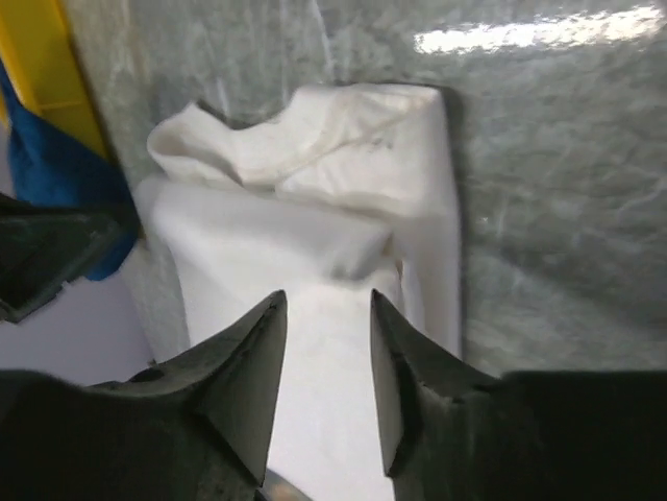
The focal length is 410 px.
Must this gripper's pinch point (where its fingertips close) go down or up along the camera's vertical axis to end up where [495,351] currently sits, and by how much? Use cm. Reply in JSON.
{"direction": "down", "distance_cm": 2.4}

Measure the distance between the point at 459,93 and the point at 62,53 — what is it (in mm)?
445

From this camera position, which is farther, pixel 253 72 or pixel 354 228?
pixel 253 72

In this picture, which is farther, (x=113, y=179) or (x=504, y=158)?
(x=113, y=179)

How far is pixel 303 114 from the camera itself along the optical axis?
0.596 ft

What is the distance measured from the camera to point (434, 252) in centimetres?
15.7

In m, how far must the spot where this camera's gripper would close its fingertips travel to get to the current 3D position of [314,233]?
0.04

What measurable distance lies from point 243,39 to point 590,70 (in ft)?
0.55

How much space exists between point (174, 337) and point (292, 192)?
47.8 cm

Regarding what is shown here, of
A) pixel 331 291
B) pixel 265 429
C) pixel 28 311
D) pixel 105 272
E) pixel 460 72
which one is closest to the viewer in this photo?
pixel 265 429

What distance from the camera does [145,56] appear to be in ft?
1.00

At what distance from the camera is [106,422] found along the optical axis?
0.04 metres

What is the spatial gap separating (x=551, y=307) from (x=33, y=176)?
0.51 meters

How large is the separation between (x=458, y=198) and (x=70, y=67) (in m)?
0.45

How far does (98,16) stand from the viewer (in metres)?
0.34

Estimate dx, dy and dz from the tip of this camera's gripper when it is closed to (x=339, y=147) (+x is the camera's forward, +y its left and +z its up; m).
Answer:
(0.022, -0.004, 0.060)

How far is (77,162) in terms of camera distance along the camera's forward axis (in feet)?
1.40

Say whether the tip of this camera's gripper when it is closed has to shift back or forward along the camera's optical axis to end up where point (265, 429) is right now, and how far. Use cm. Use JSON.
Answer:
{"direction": "back", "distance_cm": 4.0}

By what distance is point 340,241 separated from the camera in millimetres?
170

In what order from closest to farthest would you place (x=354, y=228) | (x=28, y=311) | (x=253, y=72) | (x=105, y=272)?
(x=354, y=228)
(x=253, y=72)
(x=28, y=311)
(x=105, y=272)

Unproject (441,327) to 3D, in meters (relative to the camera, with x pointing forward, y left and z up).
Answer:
(0.172, -0.042, -0.033)

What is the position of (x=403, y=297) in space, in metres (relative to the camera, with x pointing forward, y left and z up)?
(0.159, -0.024, -0.019)

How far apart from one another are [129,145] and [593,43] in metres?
0.42

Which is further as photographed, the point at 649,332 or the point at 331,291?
the point at 331,291

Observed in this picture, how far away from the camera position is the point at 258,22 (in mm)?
197

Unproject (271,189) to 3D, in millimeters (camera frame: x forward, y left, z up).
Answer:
(231, 40, 33)

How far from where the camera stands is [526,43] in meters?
0.12
